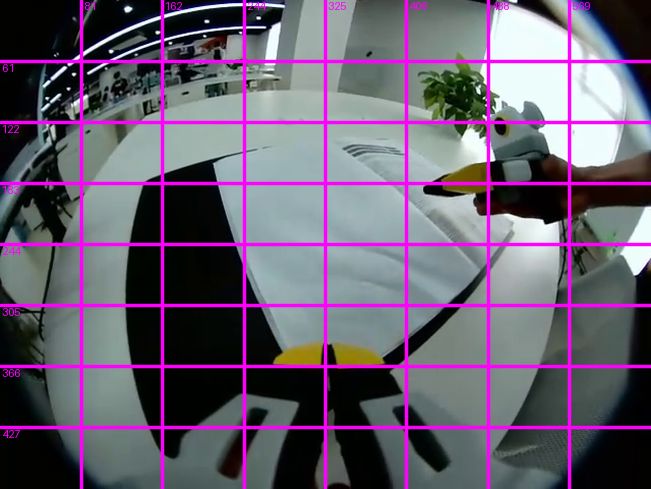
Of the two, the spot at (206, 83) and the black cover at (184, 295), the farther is the spot at (206, 83).
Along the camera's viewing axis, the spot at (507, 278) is 18.7 centimeters out.
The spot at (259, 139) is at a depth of 32.4 centimeters.
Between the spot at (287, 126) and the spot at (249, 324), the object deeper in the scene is the spot at (287, 126).
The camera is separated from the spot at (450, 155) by 45.7 centimeters.
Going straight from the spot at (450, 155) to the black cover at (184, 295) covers 59.9 centimeters.
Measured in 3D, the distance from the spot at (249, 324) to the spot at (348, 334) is 6.3 centimeters.
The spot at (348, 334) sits 12.7 centimeters from the camera.
